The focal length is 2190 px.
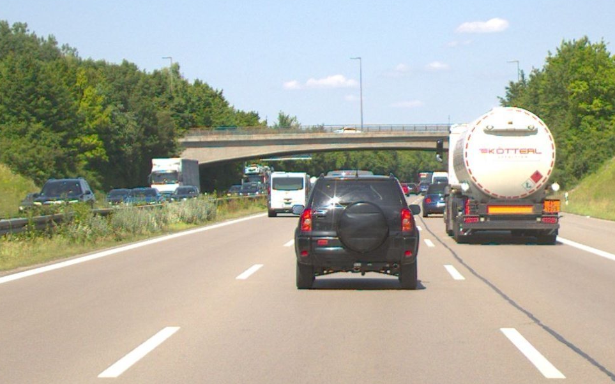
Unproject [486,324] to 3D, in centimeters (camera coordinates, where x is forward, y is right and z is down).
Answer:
(2387, 195, 144)

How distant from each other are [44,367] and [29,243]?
2583 centimetres

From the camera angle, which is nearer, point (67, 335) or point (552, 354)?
point (552, 354)

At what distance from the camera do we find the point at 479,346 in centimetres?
2043

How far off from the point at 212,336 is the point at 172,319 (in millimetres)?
2464

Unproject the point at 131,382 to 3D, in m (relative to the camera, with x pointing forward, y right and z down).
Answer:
(16.58, -1.33, 1.43)

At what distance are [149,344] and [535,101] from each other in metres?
33.4

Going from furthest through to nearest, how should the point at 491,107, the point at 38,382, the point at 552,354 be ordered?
the point at 491,107
the point at 552,354
the point at 38,382

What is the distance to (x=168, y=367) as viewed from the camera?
1812 centimetres

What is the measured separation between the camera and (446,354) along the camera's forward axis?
63.0ft

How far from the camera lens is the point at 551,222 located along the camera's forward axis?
173 ft

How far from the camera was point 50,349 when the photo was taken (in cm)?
1965

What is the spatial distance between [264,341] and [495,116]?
32.3m

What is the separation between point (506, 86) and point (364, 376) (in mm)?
36332

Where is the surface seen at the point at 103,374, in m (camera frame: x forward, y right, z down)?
(17.32, -1.61, 1.43)

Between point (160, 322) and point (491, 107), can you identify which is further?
point (491, 107)

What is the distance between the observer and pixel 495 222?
173 ft

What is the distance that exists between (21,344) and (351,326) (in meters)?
4.03

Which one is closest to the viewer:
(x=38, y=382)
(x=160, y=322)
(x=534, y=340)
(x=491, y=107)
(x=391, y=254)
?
(x=38, y=382)

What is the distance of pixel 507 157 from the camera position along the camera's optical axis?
52996 millimetres

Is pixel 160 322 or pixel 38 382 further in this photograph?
pixel 160 322

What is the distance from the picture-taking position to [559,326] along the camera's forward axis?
23.1 metres

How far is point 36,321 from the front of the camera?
78.2ft
